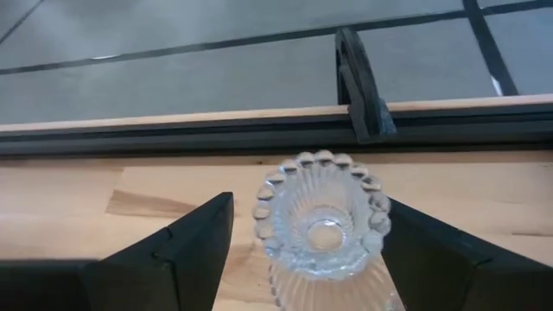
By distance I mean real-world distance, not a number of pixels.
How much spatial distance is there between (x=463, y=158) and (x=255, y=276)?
143 millimetres

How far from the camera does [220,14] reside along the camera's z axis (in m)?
1.522

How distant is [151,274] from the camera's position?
0.050 metres

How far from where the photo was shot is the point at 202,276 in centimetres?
7.3

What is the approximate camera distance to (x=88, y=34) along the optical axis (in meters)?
1.754

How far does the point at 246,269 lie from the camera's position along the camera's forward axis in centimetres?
16.2

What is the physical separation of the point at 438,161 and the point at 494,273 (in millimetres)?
135

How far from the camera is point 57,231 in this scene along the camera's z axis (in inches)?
8.05

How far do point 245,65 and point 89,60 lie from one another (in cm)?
101.5

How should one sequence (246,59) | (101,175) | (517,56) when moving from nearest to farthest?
(101,175) → (517,56) → (246,59)

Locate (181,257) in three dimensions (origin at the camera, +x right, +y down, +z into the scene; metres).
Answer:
(-0.021, 0.022, 0.061)

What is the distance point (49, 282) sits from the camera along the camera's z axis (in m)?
0.033

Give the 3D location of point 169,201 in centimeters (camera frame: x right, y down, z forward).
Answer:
(-7.7, 3.2, 19.9)

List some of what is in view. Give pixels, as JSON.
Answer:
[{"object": "glass holder", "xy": [321, 222]}]

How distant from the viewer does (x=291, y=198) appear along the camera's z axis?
0.085 m

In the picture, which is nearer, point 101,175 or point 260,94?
point 101,175

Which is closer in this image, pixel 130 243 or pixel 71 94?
pixel 130 243

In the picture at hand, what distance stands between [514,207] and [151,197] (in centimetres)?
22.7
